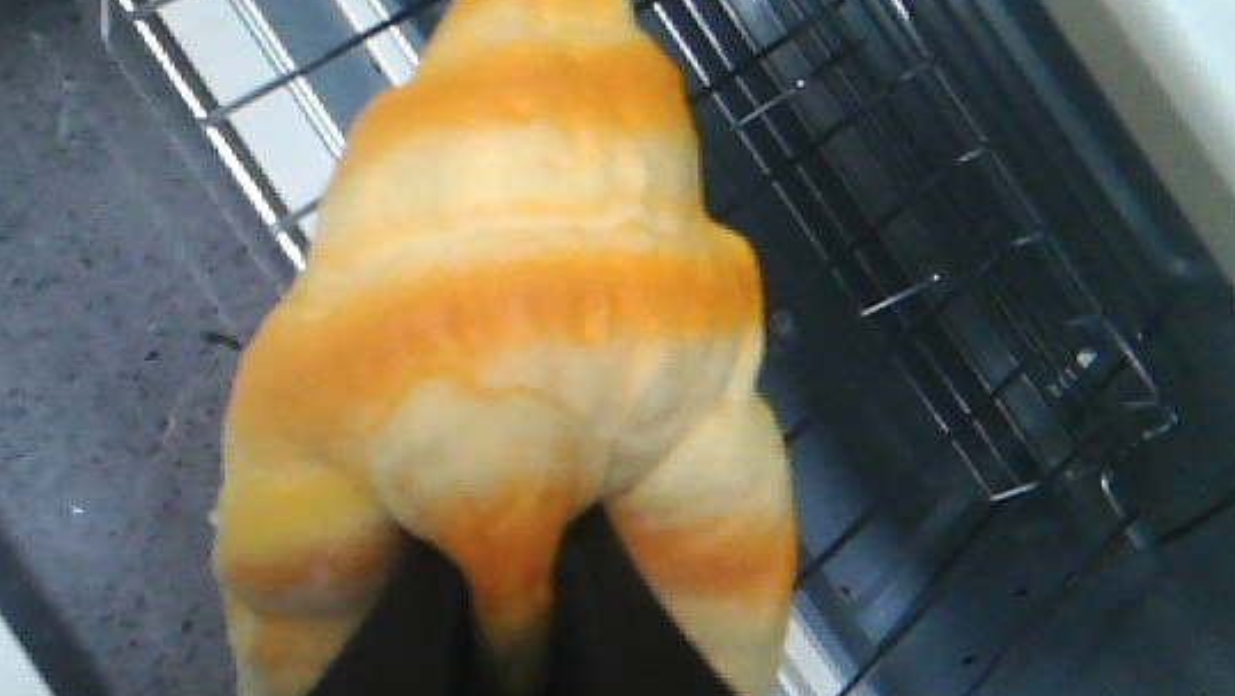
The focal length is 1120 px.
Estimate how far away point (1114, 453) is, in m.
0.303
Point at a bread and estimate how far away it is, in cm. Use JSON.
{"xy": [515, 338], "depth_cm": 11.3}
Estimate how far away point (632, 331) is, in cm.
11.8
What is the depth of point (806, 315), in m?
0.302
